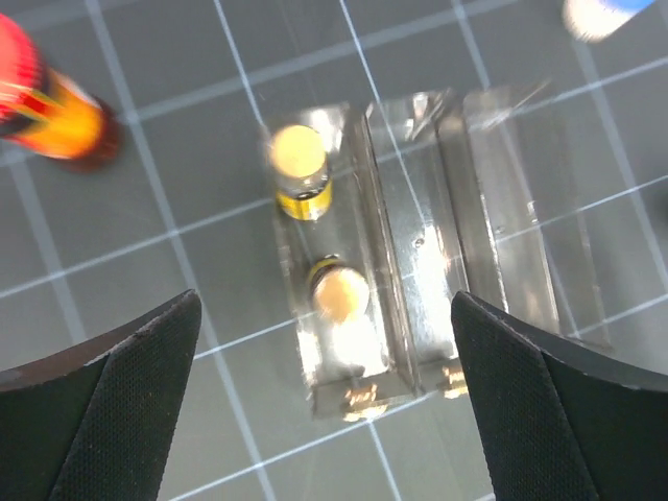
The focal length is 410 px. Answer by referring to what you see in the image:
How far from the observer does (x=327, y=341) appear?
36.6 cm

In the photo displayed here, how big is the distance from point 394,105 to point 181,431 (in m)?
0.347

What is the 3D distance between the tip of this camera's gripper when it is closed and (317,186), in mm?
119

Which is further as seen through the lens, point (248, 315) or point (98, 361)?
point (248, 315)

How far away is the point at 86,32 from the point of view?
0.359 metres

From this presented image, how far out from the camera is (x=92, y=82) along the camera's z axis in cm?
35.7

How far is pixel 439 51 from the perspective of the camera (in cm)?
38.5

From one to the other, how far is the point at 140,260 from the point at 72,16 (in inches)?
8.85

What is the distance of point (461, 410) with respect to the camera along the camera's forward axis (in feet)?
1.228

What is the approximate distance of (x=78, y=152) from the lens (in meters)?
0.307

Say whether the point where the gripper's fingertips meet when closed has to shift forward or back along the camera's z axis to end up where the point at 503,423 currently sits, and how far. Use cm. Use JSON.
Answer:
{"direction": "back", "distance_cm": 4.1}

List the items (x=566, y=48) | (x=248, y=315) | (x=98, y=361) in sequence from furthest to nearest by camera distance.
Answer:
1. (x=566, y=48)
2. (x=248, y=315)
3. (x=98, y=361)

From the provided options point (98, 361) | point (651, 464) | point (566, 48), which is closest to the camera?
point (651, 464)

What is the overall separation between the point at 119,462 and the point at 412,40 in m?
0.402

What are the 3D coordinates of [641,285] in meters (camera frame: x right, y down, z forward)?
(0.297, 0.032, 0.393)

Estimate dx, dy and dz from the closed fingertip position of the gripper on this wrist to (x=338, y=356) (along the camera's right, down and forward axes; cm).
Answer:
(0.7, 7.4, 21.7)

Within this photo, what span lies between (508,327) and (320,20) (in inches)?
14.25

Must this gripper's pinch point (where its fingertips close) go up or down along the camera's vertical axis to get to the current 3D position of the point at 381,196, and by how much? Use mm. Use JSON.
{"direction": "up", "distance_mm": 68}

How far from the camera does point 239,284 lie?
0.361m

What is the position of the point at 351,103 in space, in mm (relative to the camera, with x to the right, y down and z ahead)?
(15, -137, 376)

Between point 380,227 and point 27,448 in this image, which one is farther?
point 380,227

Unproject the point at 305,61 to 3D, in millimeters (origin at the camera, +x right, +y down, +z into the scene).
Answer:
(-27, -176, 374)

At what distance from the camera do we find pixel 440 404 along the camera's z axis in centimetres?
37.3

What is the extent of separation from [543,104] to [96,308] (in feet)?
1.479

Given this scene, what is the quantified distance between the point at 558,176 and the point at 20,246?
491 millimetres

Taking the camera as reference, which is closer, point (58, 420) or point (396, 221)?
point (58, 420)

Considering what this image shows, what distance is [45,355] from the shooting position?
34.5cm
